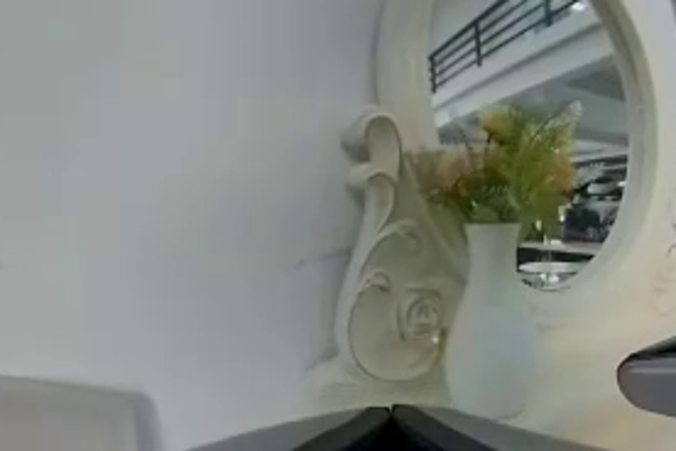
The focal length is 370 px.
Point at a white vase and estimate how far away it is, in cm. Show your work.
Pixel: (488, 356)
Opposite edges: (454, 321), (530, 321)
Size in pixels = 530 − 454 = 76 px
Real size ≈ 7.5 cm
Depth = focal length × real size / size in pixels = 370 × 7.5 / 76 = 36.5 cm
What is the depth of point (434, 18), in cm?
43.5
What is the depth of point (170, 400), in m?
0.35
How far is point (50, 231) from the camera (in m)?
0.31
